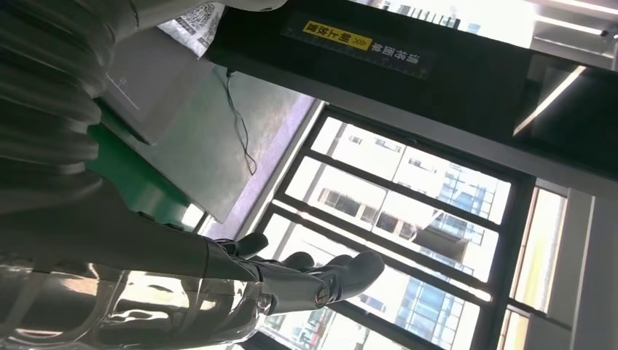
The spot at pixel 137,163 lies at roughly 0.461 meters from the camera.
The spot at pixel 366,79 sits 0.381 meters from the camera.
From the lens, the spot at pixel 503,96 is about 0.354 meters away.
